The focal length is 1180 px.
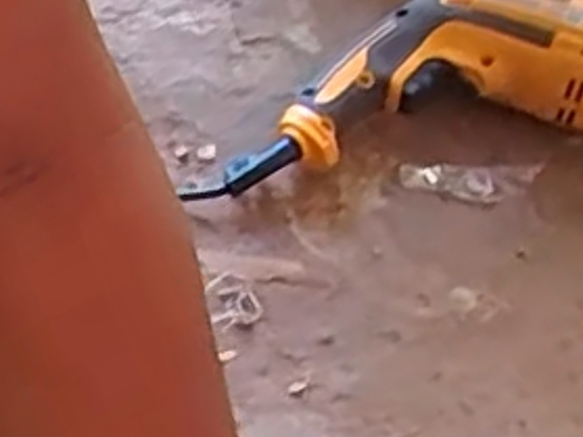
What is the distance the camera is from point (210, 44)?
2.590 feet

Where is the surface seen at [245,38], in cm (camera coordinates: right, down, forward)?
(-3.0, -11.9, 77.8)

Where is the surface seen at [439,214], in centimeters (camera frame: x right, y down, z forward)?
(8.6, -0.3, 71.4)

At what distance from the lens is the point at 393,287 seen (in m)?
0.682

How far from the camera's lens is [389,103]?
0.731m

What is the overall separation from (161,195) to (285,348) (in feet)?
0.959

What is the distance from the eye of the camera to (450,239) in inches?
27.79

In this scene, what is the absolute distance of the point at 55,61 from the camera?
0.331 meters

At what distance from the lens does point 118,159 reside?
1.119ft

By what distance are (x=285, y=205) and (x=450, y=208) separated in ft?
0.331

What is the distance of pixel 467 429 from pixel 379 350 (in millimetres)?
60

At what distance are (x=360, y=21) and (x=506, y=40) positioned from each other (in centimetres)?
10.2

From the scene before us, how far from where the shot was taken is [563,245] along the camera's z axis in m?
0.722

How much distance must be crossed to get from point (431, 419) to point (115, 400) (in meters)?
0.312

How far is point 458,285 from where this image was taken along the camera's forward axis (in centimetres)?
68.4

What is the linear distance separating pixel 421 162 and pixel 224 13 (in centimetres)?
16.8

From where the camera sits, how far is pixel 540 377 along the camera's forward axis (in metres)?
0.657

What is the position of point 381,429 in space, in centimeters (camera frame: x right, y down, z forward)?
(4.4, 10.6, 62.0)
